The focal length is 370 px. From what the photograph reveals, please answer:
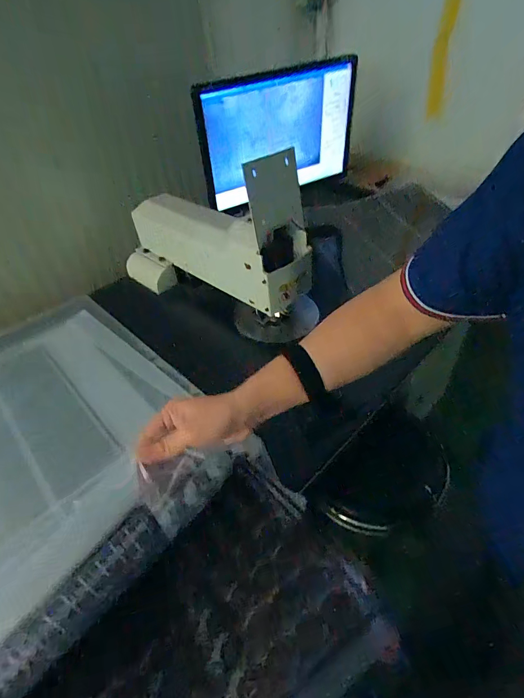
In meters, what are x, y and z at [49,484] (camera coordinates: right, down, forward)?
(-0.299, 0.191, 0.523)

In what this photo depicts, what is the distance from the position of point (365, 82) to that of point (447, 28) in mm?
314

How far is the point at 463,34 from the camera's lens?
109.3cm

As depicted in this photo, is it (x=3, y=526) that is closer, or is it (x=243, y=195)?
(x=3, y=526)

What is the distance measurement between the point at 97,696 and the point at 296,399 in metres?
0.318

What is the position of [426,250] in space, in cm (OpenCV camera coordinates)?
(15.9, -9.5, 35.7)

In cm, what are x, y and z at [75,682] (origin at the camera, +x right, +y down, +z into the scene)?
(-17.1, 30.6, 34.0)

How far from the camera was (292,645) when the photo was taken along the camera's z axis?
31.4 centimetres

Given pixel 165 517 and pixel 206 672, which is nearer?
pixel 206 672

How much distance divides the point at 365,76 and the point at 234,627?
4.014 ft

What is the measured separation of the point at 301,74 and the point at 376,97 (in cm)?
28.5

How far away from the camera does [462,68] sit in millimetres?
1154

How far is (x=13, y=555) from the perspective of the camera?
0.456 metres

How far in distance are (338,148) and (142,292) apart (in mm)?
717

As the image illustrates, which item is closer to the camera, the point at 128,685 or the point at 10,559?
the point at 128,685

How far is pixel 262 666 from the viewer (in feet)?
0.999

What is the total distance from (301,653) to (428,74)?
1418 millimetres

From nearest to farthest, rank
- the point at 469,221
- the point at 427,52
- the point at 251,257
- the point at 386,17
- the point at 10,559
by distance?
1. the point at 469,221
2. the point at 10,559
3. the point at 251,257
4. the point at 386,17
5. the point at 427,52

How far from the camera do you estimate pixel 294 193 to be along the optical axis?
649mm

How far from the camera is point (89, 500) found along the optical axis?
1.641 feet

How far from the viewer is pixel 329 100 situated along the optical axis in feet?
3.196

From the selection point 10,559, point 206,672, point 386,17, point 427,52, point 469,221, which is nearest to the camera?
point 206,672

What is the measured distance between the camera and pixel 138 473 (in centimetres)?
35.5
